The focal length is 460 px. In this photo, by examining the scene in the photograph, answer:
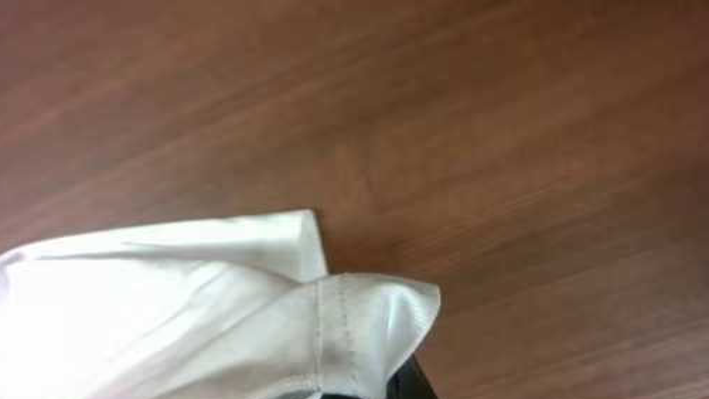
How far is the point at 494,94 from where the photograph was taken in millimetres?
282

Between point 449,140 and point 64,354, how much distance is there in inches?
11.77

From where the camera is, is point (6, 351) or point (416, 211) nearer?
point (416, 211)

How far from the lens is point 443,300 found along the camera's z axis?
276 millimetres

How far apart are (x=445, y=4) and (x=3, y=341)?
0.38 metres

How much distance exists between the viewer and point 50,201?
33.8cm

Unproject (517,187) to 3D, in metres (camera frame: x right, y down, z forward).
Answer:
(0.099, -0.007, 0.274)

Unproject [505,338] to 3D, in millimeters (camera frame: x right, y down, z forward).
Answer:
(90, 82, 267)

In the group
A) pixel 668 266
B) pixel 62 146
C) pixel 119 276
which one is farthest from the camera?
pixel 62 146

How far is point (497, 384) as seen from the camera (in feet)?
0.87

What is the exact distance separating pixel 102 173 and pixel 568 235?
314 millimetres

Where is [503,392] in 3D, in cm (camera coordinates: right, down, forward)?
(8.7, 11.3, 26.4)

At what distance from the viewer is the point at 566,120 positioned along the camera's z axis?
0.27m

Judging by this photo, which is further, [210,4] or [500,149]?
[210,4]

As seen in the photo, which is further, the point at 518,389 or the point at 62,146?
the point at 62,146

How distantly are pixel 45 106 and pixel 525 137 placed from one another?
1.120 ft

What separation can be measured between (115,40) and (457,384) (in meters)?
0.33

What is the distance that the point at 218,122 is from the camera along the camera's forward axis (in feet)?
1.04

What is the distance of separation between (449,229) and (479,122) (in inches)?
2.74

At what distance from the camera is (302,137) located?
0.30 meters

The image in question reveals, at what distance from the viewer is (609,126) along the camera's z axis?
266 millimetres

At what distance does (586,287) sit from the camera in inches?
10.24

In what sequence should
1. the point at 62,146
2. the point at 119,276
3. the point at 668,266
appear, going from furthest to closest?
the point at 62,146
the point at 119,276
the point at 668,266
